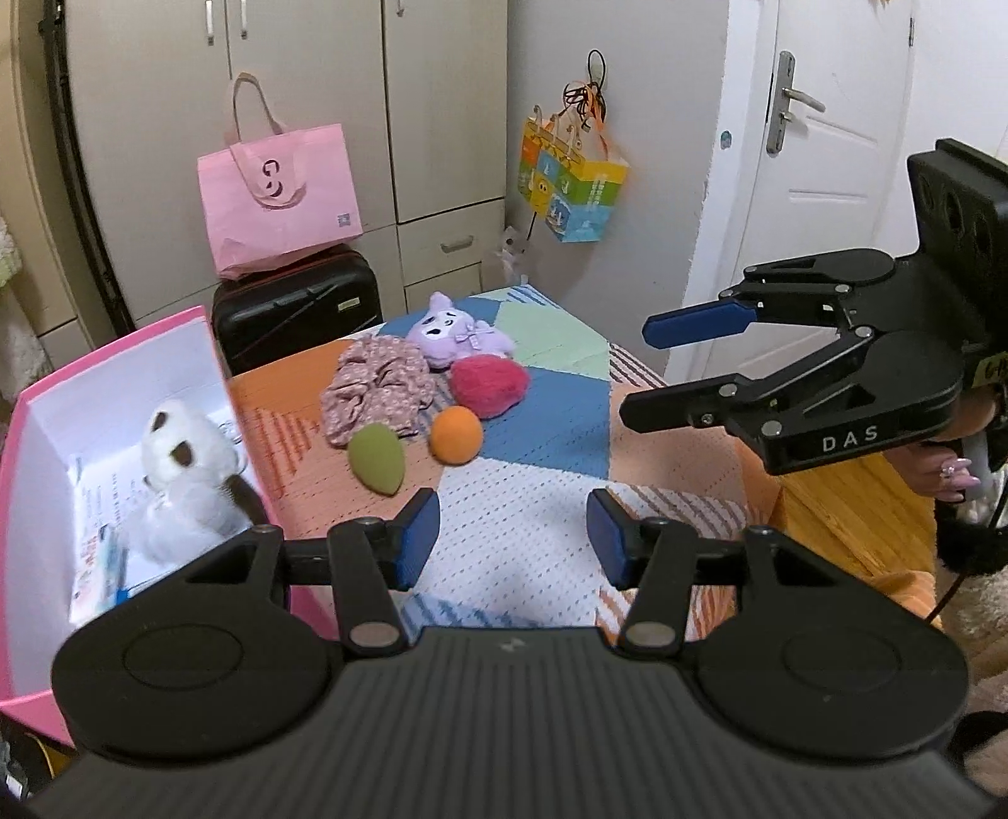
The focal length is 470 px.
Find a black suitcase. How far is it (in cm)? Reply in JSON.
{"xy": [295, 309], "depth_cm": 85.5}
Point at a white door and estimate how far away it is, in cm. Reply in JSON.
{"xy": [838, 157], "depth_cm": 85.6}
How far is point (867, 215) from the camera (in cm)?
107.1
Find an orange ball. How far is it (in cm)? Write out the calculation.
Pixel: (456, 434)
Edges: (456, 406), (456, 466)
Size in the image = 466 - 406 = 60 px
Actual size ≈ 4.6 cm
Depth = focal length × actual size / size in the image = 470 × 4.6 / 60 = 36.0 cm
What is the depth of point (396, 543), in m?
0.10
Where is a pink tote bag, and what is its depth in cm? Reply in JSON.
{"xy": [276, 195], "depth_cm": 80.1}
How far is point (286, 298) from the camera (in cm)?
84.2
